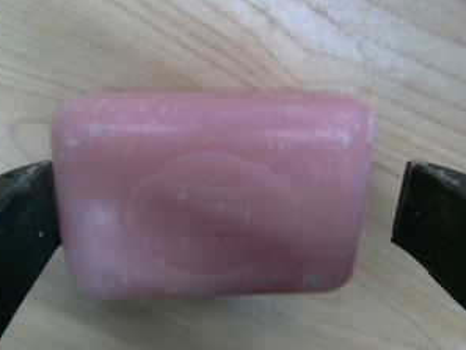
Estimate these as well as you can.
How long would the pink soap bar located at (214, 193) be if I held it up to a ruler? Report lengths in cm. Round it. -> Roughly 7cm at its longest.
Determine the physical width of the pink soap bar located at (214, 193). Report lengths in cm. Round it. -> That'd be about 5cm.
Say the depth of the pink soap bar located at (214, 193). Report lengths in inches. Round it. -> Depth: 3in.
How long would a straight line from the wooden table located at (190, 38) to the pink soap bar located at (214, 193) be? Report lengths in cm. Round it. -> approx 5cm
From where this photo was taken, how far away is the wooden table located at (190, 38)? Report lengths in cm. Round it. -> 10cm, roughly.
